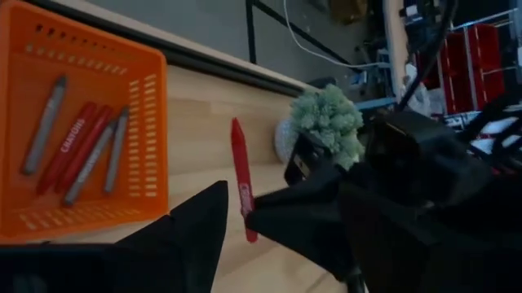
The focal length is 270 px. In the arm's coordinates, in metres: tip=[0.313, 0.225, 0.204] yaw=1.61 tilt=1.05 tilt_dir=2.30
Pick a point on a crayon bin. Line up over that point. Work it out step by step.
Crayon bin: pixel (24, 216)
Going straight down, the gripper lands at: (89, 204)
Gap right in the image ≈ -0.042 m
Gap up in the image ≈ -0.009 m
Image right, in the arm's axes = (cos(yaw), sin(yaw)) = (cos(1.61), sin(1.61)) = (-0.039, 0.999)
Image up, in the arm's axes = (-sin(yaw), cos(yaw)) = (-0.999, -0.039)
Move = gap right × image right + gap up × image up = -0.042 × (-0.039, 0.999) + (-0.009) × (-0.999, -0.039) = (0.011, -0.042) m
Target = tip + move = (0.313, 0.225) + (0.011, -0.042) = (0.324, 0.183) m
Length of the move = √(0.011² + (-0.042)²) = 0.043 m
Lined up before moving (within 0.02 m)? 0.043 ≥ 0.02, so no
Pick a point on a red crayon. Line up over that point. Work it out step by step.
Red crayon: pixel (240, 167)
Going straight down, the gripper lands at: (89, 204)
Gap right in the image ≈ 0.009 m
Gap up in the image ≈ 0.017 m
Image right, in the arm's axes = (cos(yaw), sin(yaw)) = (cos(1.61), sin(1.61)) = (-0.039, 0.999)
Image up, in the arm's axes = (-sin(yaw), cos(yaw)) = (-0.999, -0.039)
Move = gap right × image right + gap up × image up = 0.009 × (-0.039, 0.999) + 0.017 × (-0.999, -0.039) = (-0.017, 0.008) m
Target = tip + move = (0.313, 0.225) + (-0.017, 0.008) = (0.296, 0.233) m
Length of the move = √((-0.017)² + 0.008²) = 0.019 m
Lined up before moving (within 0.02 m)? 0.019 < 0.02, so yes
